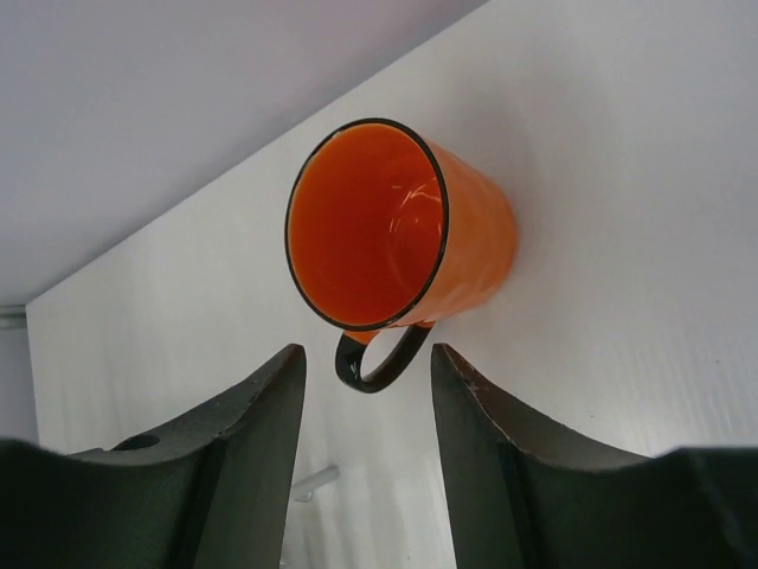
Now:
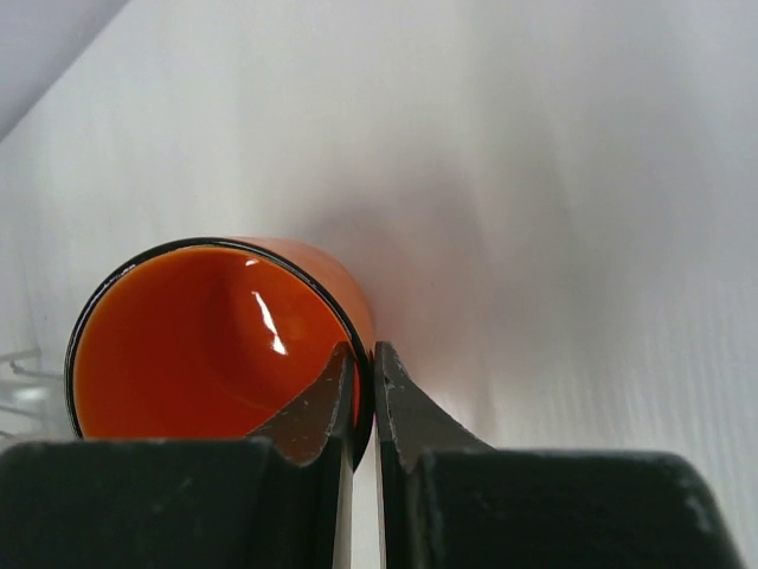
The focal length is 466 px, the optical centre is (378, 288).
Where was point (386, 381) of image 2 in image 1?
on the gripper
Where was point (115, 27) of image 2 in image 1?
[234, 171]
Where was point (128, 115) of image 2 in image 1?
[247, 245]
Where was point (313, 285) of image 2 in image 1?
moved
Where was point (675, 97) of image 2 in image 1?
out of view
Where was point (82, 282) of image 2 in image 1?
[186, 391]
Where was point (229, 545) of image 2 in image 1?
on the gripper
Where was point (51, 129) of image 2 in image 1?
[154, 251]
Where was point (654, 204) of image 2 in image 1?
out of view
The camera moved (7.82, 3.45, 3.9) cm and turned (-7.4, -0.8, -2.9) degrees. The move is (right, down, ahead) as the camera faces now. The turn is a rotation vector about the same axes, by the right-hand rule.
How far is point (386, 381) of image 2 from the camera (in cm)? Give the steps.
Match in image 1: it moves with the camera, so can't triangulate
Estimated depth ≈ 10.7 cm
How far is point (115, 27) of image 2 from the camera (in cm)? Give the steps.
Match in image 1: (234, 171)
Lens distortion: small
Without the rotation = (234, 171) rotated by (7.4, 0.8, 2.9) degrees = (243, 98)
Disparity in x = 243 - 115 = 128 px
Pixels from centre = 243 - 378 = -135 px
Depth = (focal length * move right - pixels from centre * move ahead) / disparity = (466 * 7.82 - (-135) * 3.9) / 128 = (3644.12 - (-526.5)) / 128 = 4170.62 / 128 = 32.6 cm
